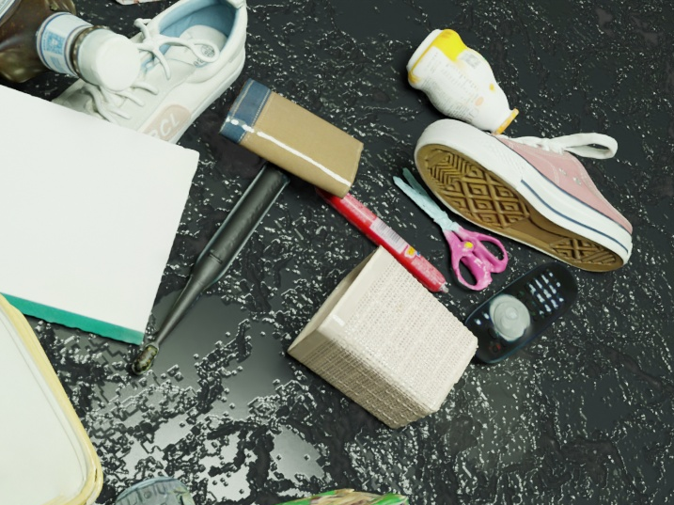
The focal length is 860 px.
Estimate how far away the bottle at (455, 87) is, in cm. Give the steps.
Edge pixels: (418, 45), (507, 126)
True size across the line of sight: about 11.2 cm
Size in the image = sqrt((507 - 418)^2 + (126 - 45)^2) = 120 px
Depth = focal length * true size / size in the image = 860 * 11.2 / 120 = 80.3 cm
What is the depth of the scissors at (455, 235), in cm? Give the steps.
Edge pixels: (392, 178), (491, 281)
True size across the line of sight: about 13.0 cm
Size in the image = sqrt((491 - 392)^2 + (281 - 178)^2) = 143 px
Depth = focal length * true size / size in the image = 860 * 13.0 / 143 = 78.2 cm
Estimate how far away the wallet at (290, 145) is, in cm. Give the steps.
Edge pixels: (233, 104), (356, 175)
True size across the line of sight: about 11.9 cm
Size in the image = sqrt((356 - 233)^2 + (175 - 104)^2) = 142 px
Depth = focal length * true size / size in the image = 860 * 11.9 / 142 = 72.1 cm
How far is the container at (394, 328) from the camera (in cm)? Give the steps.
Edge pixels: (327, 297), (449, 392)
True size across the line of sight: about 12.2 cm
Size in the image = sqrt((449 - 327)^2 + (392 - 297)^2) = 155 px
Depth = focal length * true size / size in the image = 860 * 12.2 / 155 = 67.7 cm
